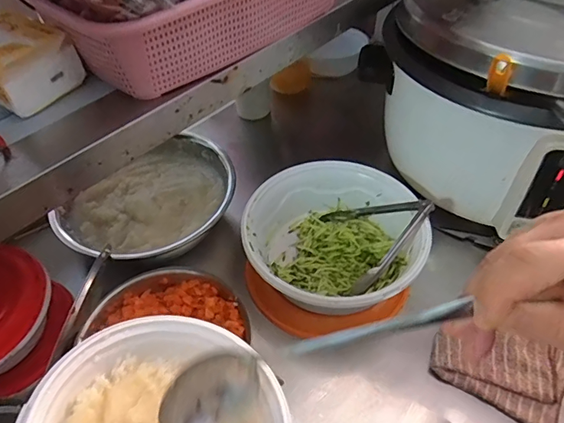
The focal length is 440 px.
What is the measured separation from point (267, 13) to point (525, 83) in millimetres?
306

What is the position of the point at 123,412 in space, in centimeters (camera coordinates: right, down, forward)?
(-10.9, 13.8, 30.1)

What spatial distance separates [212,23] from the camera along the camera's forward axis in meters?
0.484

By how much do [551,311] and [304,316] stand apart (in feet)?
1.332

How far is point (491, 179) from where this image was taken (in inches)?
24.25

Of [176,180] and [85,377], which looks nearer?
[85,377]

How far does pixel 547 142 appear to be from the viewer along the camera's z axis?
52.2 cm

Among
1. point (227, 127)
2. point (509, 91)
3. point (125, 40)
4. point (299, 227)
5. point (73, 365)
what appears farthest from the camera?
point (227, 127)

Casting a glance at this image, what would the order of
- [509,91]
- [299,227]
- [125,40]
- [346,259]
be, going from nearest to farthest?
[125,40] < [509,91] < [346,259] < [299,227]

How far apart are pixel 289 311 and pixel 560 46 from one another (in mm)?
450

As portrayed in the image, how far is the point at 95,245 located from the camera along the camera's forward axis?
0.655m

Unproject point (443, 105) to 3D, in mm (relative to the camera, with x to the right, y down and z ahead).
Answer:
(205, -135, 569)

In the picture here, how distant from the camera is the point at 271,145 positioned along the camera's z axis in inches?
40.40

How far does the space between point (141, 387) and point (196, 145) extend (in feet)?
1.743

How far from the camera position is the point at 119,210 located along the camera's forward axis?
682 millimetres

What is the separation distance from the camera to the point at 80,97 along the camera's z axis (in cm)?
50.2

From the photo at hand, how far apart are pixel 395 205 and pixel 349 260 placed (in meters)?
0.101

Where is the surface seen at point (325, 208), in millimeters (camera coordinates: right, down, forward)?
(69, -4, 719)

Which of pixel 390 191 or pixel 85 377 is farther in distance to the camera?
pixel 390 191

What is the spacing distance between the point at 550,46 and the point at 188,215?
20.53 inches

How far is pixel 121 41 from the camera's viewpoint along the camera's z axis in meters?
0.414

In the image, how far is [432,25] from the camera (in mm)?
571
